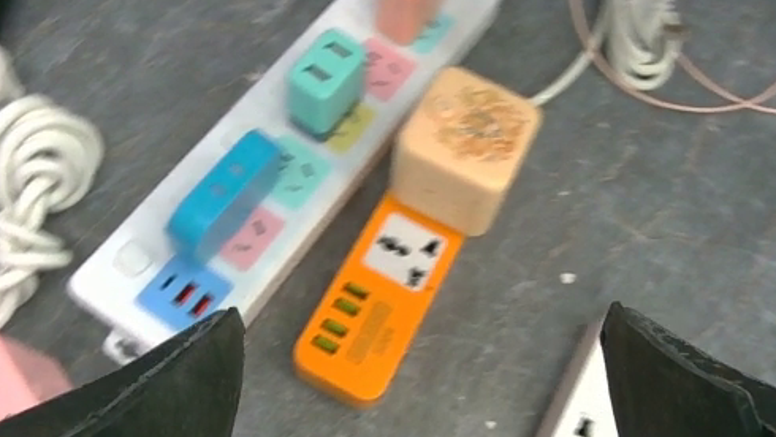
Suppose the robot wants the coloured power strip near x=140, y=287 dead centre in its view. Should it rotate the camera left or right?
Options: left | right
left
If the orange socket block near x=369, y=315 were moved to the other side of the coloured power strip, which way would it travel in the picture, left or right?
Options: left | right
left
